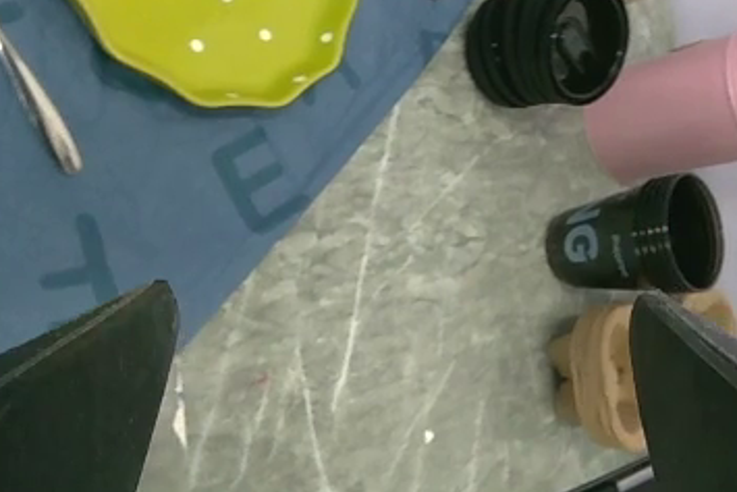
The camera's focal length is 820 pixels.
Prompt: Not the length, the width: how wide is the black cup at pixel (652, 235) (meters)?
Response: ~0.07 m

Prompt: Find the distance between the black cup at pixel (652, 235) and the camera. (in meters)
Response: ~0.60 m

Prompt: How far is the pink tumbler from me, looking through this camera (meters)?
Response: ~0.67 m

